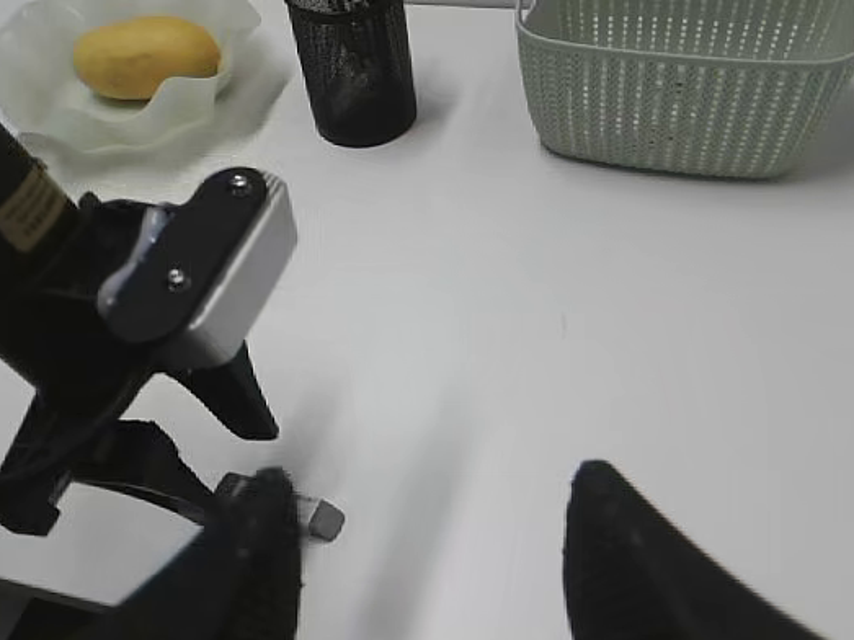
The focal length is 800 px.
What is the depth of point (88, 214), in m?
0.258
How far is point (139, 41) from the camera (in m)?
0.583
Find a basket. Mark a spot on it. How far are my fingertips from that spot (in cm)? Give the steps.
Where the fingertips would meet: at (435, 529), depth ≈ 12.1 cm
Basket: at (712, 88), depth ≈ 45.4 cm
Forward = object depth - fingertip depth = 45.4 - 12.1 = 33.3 cm
Right of the fingertips ≈ 15.3 cm
Down from the fingertips ≈ -17.9 cm
Total distance = √(forward² + right² + down²) = √(33.3² + 15.3² + (-17.9)²) = 40.8 cm
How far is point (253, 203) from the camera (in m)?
0.233
